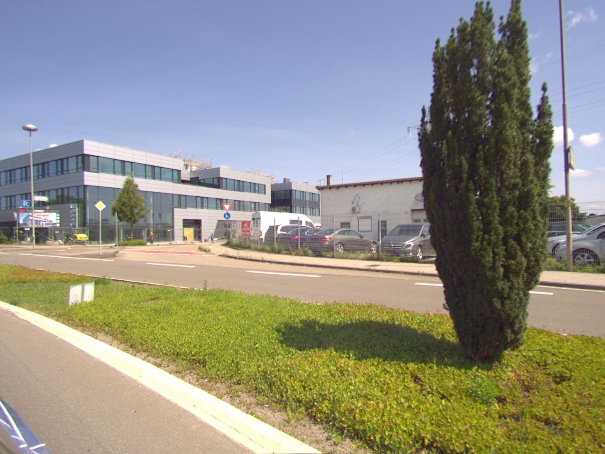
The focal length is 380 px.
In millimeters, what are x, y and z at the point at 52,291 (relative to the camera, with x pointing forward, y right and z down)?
(9461, -6229, 1569)

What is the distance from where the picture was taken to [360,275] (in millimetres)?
12037

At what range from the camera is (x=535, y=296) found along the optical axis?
7914mm

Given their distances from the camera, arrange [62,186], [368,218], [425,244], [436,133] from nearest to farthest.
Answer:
[436,133] < [425,244] < [368,218] < [62,186]

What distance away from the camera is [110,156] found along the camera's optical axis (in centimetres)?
5729

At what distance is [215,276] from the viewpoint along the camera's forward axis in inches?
493

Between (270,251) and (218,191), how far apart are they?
2292 inches

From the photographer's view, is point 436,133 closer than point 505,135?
No

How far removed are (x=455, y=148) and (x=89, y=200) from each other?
60597mm

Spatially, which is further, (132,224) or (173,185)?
(173,185)

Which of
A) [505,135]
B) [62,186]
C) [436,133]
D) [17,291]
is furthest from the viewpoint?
[62,186]

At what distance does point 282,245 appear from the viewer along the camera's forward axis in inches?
807

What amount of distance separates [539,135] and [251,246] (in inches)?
879

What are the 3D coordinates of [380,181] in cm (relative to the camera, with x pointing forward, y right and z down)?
(3724, 767, -436)

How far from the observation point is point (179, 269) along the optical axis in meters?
15.0

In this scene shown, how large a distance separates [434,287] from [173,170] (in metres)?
64.9

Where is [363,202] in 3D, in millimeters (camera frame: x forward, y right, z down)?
(38684, 6278, -2481)

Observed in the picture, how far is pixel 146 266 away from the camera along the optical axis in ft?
54.5

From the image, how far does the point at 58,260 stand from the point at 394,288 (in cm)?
1898

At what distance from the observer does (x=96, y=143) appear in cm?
5755

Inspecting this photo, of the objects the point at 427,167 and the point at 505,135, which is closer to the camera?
the point at 505,135

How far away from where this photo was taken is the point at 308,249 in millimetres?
18671

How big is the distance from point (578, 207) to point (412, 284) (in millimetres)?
39220
